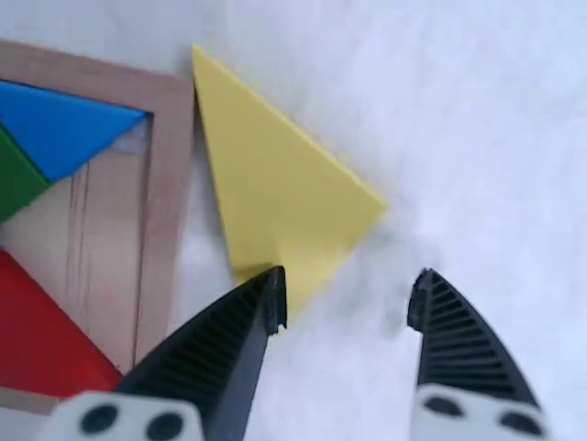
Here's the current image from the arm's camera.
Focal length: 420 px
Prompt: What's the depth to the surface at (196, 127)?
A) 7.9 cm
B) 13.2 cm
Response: B

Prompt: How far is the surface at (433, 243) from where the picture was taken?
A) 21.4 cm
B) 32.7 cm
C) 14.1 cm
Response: C

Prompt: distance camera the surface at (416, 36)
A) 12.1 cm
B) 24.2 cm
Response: A

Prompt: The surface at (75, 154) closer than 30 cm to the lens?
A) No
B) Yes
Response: B

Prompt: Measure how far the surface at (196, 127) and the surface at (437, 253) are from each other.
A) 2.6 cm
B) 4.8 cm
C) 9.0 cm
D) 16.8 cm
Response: C

